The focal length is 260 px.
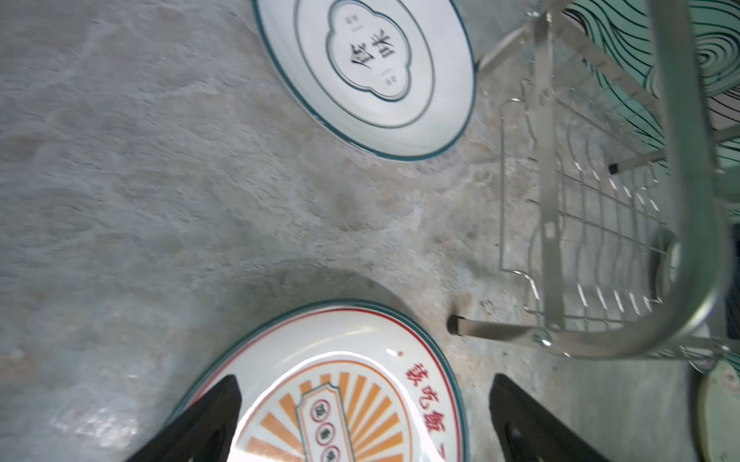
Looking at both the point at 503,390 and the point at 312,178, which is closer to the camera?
the point at 503,390

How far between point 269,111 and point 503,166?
0.796ft

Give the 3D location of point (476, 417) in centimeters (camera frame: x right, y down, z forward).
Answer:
(9.7, 14.7, 22.6)

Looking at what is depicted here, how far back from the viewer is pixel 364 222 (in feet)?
0.671

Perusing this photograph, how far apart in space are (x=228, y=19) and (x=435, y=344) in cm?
26.3

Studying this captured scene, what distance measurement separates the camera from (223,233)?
162mm

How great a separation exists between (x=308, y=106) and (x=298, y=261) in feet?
0.317

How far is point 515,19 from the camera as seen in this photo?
1.107ft

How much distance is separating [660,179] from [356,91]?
1.957 feet

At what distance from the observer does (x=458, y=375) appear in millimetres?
223

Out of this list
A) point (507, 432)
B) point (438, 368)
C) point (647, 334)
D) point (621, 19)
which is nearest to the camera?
point (507, 432)

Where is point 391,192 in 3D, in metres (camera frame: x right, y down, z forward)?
(0.022, -0.035, 0.219)

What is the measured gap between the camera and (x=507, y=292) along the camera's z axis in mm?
263

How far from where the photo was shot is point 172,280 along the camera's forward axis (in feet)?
0.485

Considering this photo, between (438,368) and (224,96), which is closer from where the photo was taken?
(224,96)

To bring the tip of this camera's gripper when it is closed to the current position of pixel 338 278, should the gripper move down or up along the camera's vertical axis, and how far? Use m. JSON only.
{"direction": "up", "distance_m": 0.022}

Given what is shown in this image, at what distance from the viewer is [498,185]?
10.99 inches

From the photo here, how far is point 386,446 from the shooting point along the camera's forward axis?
18.3 centimetres

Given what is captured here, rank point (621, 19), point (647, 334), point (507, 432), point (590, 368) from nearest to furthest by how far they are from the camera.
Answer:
point (507, 432) < point (647, 334) < point (590, 368) < point (621, 19)

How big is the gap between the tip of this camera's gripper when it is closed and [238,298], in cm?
10.4

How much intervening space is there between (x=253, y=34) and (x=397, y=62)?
0.392 feet

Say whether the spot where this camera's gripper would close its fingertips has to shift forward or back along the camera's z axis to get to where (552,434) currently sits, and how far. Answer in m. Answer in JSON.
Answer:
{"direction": "back", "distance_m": 0.028}

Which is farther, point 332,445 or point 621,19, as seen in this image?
point 621,19

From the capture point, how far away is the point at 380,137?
0.683ft

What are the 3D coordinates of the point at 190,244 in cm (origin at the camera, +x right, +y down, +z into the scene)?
(-10.4, 0.4, 15.4)

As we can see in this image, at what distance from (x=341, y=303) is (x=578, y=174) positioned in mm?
373

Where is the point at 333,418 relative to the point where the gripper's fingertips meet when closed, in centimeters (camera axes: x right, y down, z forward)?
(-2.1, 6.1, 7.7)
